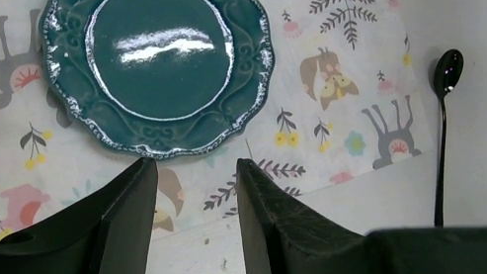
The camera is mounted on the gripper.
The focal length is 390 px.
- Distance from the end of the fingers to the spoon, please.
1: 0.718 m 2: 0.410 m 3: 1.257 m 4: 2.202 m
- 2: 0.410 m
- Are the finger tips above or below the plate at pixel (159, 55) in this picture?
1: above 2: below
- 2: below
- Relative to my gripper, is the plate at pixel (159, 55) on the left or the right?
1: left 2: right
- 1: left
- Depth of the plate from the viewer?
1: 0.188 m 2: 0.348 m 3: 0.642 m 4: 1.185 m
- 2: 0.348 m
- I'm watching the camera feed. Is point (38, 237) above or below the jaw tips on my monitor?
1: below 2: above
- 1: below
